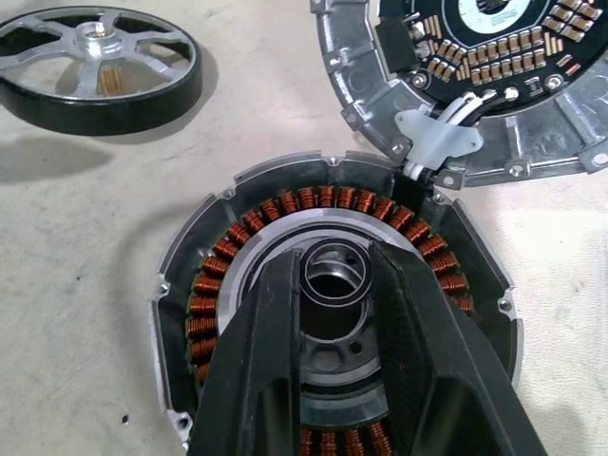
1. Estimate depth: the spot at pixel (426, 85). (in cm)
About 10.8 centimetres
2. Estimate depth: the spot at pixel (140, 262). (in cm)
About 14.1 centimetres
3. Estimate depth: the spot at pixel (332, 381). (in cm)
About 9.1 centimetres
4. Estimate depth: the spot at pixel (532, 161). (in cm)
About 10.2 centimetres
5. Estimate depth: the spot at pixel (587, 169). (in cm)
About 9.7 centimetres
6. Estimate depth: the spot at pixel (335, 389). (in cm)
About 9.0 centimetres
